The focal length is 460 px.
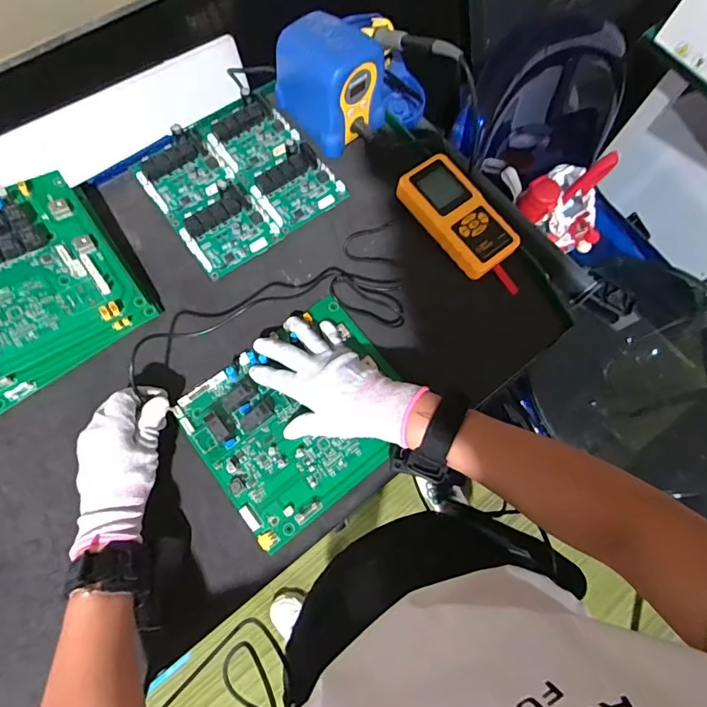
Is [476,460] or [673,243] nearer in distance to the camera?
[476,460]

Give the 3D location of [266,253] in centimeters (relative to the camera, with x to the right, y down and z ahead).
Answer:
(-9.7, -11.2, 51.5)

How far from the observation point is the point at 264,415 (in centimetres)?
43.0

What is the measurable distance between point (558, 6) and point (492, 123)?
0.47 m

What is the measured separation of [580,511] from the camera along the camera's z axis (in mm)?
325

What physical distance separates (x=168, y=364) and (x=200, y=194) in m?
0.20

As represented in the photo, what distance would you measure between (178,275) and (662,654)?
50.0 cm

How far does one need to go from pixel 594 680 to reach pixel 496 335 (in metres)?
0.37

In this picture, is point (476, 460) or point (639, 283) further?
point (639, 283)

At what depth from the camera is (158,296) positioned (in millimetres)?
492

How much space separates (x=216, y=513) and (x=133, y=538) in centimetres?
8.3

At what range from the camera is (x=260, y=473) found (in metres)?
0.44

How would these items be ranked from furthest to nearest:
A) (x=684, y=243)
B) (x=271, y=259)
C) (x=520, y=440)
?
(x=684, y=243), (x=271, y=259), (x=520, y=440)

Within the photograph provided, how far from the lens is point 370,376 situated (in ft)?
1.33

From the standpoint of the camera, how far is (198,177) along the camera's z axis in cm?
53.2

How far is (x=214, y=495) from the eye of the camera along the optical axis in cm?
43.2

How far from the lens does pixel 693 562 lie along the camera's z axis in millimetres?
283

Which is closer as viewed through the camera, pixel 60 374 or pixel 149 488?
pixel 149 488

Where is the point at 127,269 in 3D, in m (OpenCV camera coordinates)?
(-0.233, -0.086, 0.471)

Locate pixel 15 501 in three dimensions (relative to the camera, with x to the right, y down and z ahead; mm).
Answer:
(-316, 139, 429)

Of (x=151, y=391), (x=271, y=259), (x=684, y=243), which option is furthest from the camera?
(x=684, y=243)

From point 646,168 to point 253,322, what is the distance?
3.418 ft

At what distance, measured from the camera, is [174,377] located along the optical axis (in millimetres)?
465
